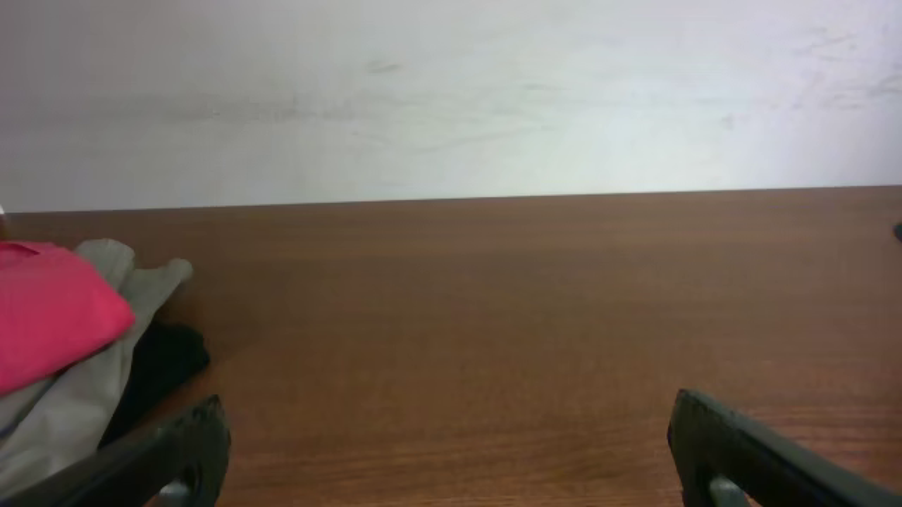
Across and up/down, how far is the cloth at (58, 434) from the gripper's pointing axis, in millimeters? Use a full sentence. The in-plane displacement from the gripper axis to the cloth at (58, 434) amounts to 210mm left and 120mm down.
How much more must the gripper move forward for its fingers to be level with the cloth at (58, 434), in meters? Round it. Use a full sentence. The gripper's remaining advance to be level with the cloth at (58, 434) is 0.10m.
